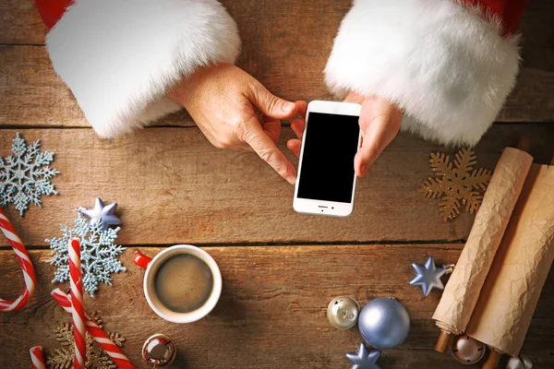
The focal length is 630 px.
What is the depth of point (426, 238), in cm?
84.8
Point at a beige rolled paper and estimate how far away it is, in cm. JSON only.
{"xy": [483, 242], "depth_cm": 80.0}
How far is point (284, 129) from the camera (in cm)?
84.3
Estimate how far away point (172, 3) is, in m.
0.735
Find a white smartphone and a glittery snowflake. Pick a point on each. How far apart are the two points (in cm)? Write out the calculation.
White smartphone: at (328, 160), depth ≈ 77.2 cm
Glittery snowflake: at (90, 254), depth ≈ 82.9 cm
Difference in the image plane ≈ 33.2 cm
Depth difference = 82.9 - 77.2 = 5.7 cm
Distance = √(difference in the image plane² + depth difference²) = √(33.2² + 5.7²) = 33.7 cm
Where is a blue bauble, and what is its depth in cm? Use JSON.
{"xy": [384, 323], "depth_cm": 78.2}
